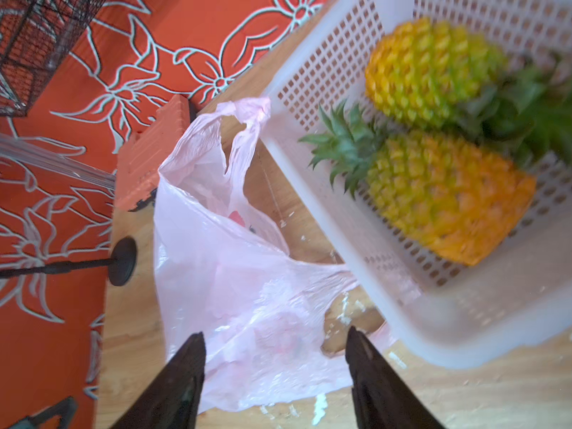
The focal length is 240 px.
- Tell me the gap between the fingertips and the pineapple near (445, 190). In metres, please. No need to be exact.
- Approx. 0.19 m.
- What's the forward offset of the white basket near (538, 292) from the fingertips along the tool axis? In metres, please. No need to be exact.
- Approx. 0.07 m.
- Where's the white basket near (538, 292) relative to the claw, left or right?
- Right.
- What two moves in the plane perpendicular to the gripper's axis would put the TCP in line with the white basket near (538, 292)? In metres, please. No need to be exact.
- Right by 0.18 m and down by 0.04 m.
